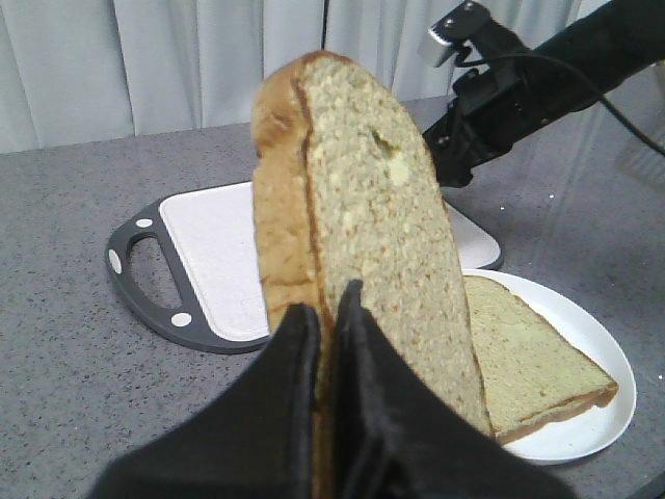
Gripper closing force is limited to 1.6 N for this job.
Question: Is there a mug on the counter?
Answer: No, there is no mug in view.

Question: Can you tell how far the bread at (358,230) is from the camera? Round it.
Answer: Approx. 5 inches.

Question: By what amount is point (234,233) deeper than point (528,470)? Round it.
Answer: Approx. 18 inches.

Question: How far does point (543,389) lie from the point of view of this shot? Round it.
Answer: Approx. 14 inches.

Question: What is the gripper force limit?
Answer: The gripper force limit is 1.6 N.

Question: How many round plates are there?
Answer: One plate.

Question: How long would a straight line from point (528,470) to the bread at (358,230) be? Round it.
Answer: Approx. 3 inches.

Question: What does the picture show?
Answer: A slice of bread is held up close to the camera over a dark speckled counter, with a cutting board, another slice on a white plate, and a black robotic gripper behind it.

